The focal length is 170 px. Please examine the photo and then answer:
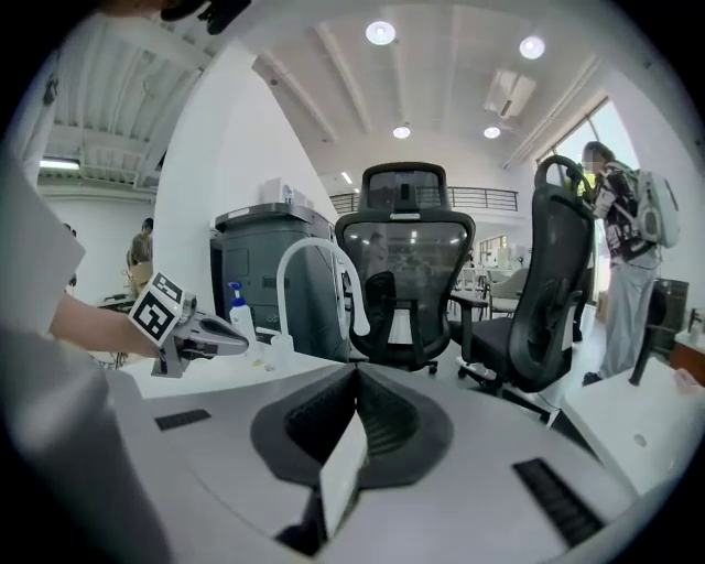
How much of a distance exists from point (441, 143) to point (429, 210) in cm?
635.3

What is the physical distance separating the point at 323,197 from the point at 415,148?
13.116 ft

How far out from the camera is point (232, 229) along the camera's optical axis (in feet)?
2.23

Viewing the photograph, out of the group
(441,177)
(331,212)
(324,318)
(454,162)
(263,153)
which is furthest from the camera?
(454,162)

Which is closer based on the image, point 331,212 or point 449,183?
point 331,212

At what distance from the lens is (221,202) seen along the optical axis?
51.76 inches

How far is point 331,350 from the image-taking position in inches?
34.50

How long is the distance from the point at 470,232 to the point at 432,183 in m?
0.22

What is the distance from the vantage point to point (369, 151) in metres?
4.98

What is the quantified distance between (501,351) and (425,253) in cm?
46.3

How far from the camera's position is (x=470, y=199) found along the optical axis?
15.157 ft

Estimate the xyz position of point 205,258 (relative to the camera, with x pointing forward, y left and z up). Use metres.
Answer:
(0.637, 0.721, 0.116)

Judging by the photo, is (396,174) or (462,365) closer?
(396,174)

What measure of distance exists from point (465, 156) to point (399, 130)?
7.970ft

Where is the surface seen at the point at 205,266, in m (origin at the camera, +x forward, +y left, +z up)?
(0.640, 0.721, 0.079)

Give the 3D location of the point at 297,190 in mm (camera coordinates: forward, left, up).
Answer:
(2393, 917, 1485)

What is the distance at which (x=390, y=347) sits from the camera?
2.283 ft

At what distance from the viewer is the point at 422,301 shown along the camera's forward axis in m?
0.68

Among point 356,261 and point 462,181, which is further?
point 462,181

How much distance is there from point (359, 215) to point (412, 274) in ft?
1.02

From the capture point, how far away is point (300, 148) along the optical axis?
2506 mm

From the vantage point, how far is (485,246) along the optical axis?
5.62m

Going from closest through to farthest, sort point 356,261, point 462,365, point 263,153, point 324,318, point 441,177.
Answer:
point 441,177 < point 356,261 < point 324,318 < point 462,365 < point 263,153
